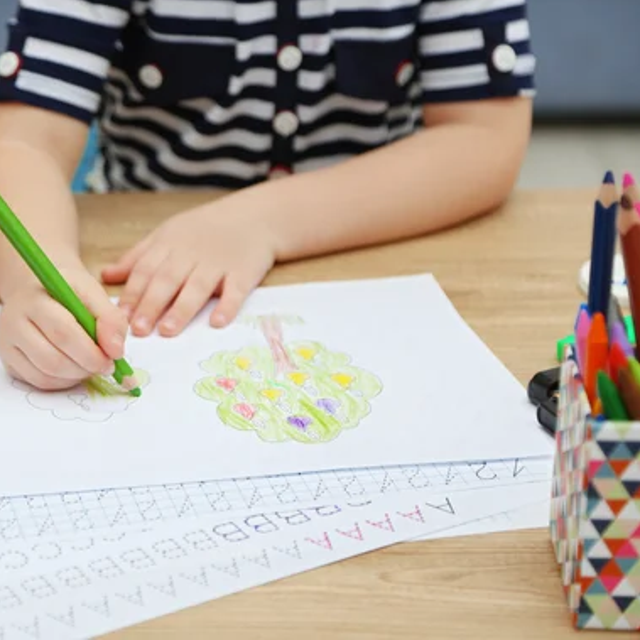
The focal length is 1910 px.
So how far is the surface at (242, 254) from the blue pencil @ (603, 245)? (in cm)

38.7 centimetres.

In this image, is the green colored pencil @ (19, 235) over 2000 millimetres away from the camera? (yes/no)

No.

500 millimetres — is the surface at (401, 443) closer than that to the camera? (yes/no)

No.

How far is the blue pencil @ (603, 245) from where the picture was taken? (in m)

0.874 metres.

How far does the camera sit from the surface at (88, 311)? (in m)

1.080 metres.

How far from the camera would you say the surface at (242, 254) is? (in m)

1.231 metres.

